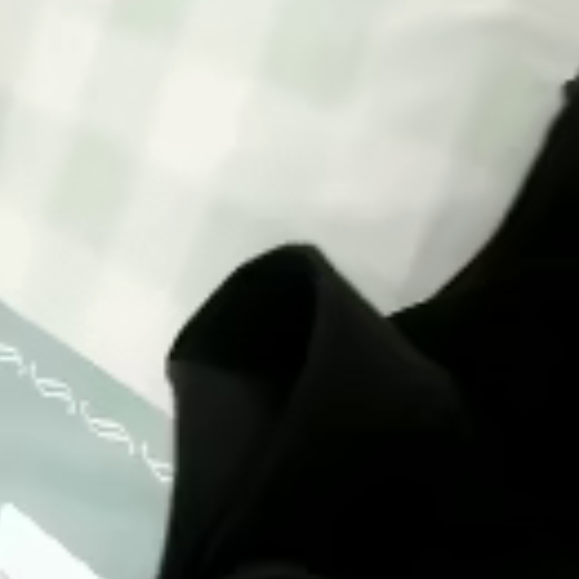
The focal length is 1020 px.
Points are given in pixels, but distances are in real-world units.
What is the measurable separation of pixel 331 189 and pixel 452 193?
41 mm

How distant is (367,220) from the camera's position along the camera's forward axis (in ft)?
1.056

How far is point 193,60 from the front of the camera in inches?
14.60

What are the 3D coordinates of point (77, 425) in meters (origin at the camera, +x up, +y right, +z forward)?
(-0.053, -0.082, 0.391)

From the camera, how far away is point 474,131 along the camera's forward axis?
0.304 metres

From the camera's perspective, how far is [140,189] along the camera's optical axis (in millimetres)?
381

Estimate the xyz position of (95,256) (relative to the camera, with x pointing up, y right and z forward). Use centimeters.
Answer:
(1.3, -7.4, 39.3)

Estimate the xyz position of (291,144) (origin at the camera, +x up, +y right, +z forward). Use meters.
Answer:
(0.046, 0.000, 0.342)

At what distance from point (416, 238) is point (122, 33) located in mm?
152

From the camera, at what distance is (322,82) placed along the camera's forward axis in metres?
0.337

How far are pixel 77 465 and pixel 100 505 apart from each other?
20 millimetres

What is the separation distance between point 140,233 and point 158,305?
29 millimetres

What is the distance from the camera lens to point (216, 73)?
0.364 m

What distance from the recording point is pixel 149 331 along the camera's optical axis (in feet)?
1.221

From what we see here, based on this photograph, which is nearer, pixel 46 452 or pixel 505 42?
pixel 505 42

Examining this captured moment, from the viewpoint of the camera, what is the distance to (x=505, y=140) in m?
0.299

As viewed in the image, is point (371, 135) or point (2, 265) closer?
point (371, 135)

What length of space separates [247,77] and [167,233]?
0.060m

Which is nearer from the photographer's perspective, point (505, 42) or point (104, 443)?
point (505, 42)

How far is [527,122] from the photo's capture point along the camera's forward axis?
0.969 ft

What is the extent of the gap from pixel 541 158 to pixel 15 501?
24.8 centimetres
